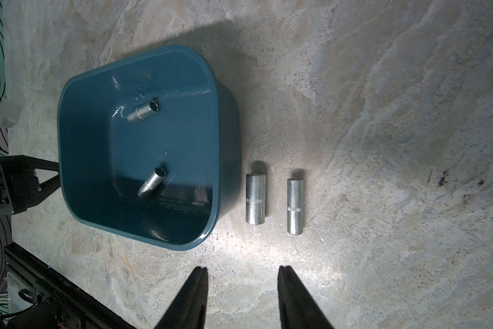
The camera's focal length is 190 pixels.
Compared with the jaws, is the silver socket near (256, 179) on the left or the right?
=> Right
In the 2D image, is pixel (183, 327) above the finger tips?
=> No
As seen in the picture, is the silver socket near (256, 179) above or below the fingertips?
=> Above
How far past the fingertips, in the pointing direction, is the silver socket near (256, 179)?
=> Roughly 95 millimetres
